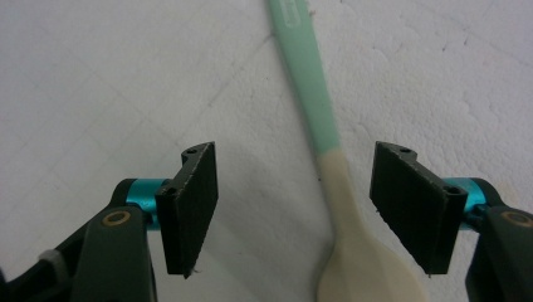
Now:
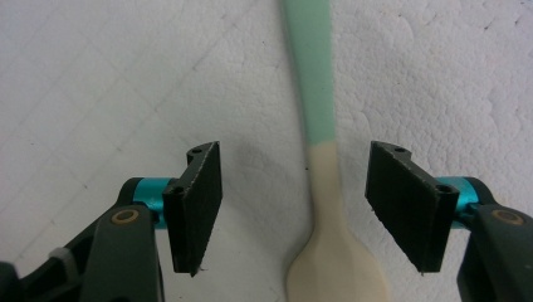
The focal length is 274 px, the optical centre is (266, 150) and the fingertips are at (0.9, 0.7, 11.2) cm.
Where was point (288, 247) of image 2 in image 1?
[314, 260]
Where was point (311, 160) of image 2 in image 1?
[322, 169]
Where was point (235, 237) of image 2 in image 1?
[259, 259]
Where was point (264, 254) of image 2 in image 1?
[290, 275]
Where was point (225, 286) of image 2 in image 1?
out of view
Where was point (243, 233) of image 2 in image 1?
[265, 253]
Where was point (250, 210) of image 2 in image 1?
[270, 228]
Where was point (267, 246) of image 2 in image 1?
[292, 264]
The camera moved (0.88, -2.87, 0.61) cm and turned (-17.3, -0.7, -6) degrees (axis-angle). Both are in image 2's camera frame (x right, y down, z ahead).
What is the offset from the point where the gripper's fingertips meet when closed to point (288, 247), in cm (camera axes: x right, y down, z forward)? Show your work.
Match in image 1: (314, 260)
Lens distortion: small
Without the rotation = (314, 260) rotated by (17.3, 0.7, 6) degrees = (307, 176)
Disparity in y = 176 - 247 = -71 px
Pixels from centre = 176 - 150 = 26 px
Depth = (focal length * move down - pixels from centre * move ahead) / disparity = (274 * (-2.87) - 26 * 0.61) / (-71) = (-786.38 - 15.86) / (-71) = -802.24 / (-71) = 11.3 cm
Right of the camera = (x - centre x) * depth / focal length = (288 - 266) * 11.3 / 274 = 0.9 cm
Down from the camera = (y - centre y) * depth / focal length = (247 - 150) * 11.3 / 274 = 4.0 cm
From the fingertips = (right, down, depth) - fingertips = (0.9, 4.0, 11.3) - (0.9, 0.7, 11.2) = (0.0, 3.3, 0.1) cm
Between the fingers? no
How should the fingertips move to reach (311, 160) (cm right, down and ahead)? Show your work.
Match in image 1: (322, 169)
Lens distortion: small
Without the rotation = (322, 169) rotated by (17.3, 0.7, 6) degrees = (329, 91)
Disparity in y = 91 - 160 = -69 px
Pixels from centre = 91 - 150 = -59 px
Depth = (focal length * move down - pixels from centre * move ahead) / disparity = (274 * (-2.87) - (-59) * 0.61) / (-69) = (-786.38 - (-35.99)) / (-69) = -750.39 / (-69) = 10.9 cm
Right of the camera = (x - centre x) * depth / focal length = (311 - 266) * 10.9 / 274 = 1.8 cm
Down from the camera = (y - centre y) * depth / focal length = (160 - 150) * 10.9 / 274 = 0.4 cm
From the fingertips = (right, down, depth) - fingertips = (1.8, 0.4, 10.9) - (0.9, 0.7, 11.2) = (0.9, -0.3, -0.3) cm
Between the fingers? yes
